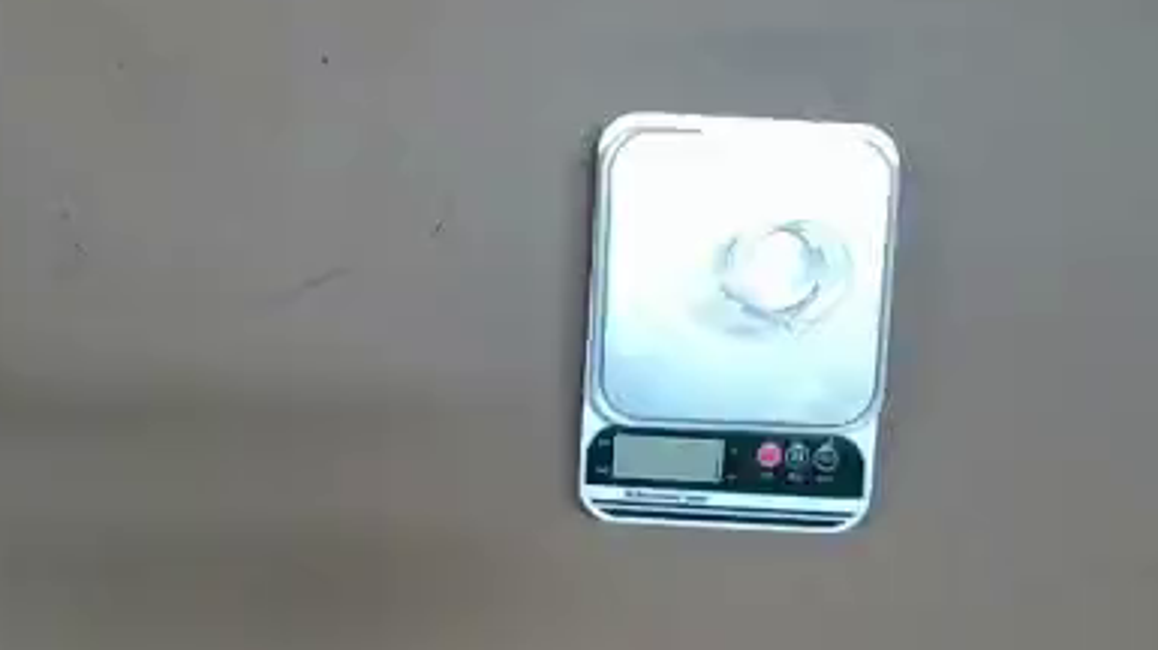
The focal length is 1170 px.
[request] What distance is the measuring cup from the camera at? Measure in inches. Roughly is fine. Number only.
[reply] 22
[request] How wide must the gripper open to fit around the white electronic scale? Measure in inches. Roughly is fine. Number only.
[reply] 6
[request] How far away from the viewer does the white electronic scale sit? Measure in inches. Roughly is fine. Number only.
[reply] 22
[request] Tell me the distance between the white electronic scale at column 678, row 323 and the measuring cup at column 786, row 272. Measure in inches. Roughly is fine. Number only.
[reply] 2
